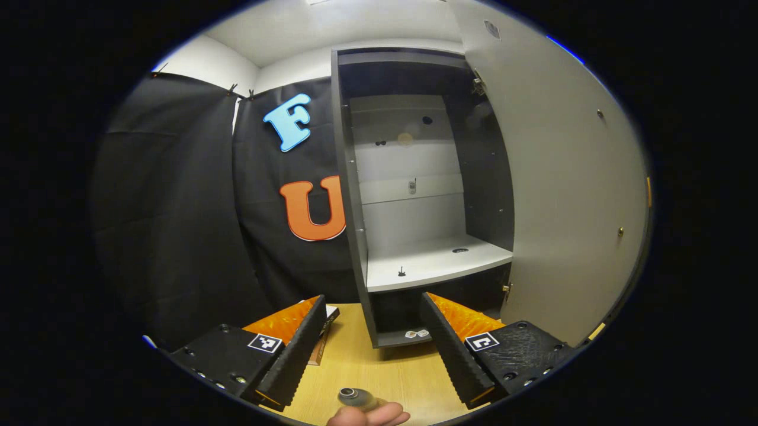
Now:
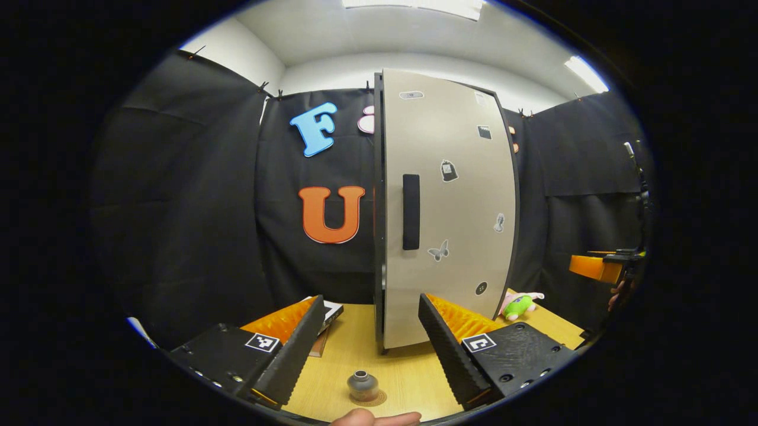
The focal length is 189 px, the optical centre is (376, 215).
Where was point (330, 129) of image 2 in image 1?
[305, 120]
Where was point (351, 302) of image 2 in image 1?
[351, 301]
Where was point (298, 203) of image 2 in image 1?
[280, 201]
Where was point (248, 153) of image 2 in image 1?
[224, 157]
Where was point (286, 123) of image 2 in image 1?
[259, 121]
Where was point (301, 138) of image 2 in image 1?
[276, 133]
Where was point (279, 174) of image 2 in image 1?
[258, 174]
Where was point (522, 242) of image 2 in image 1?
hidden
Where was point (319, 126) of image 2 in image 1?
[293, 118]
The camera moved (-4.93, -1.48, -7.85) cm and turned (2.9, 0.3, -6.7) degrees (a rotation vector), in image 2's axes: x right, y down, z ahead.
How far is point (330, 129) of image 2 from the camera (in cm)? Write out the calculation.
In image 1: (305, 120)
Lens distortion: too large to triangulate
Estimated depth ≈ 85.8 cm
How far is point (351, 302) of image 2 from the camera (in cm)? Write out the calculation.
In image 1: (351, 301)
Lens distortion: too large to triangulate
Estimated depth ≈ 85.3 cm
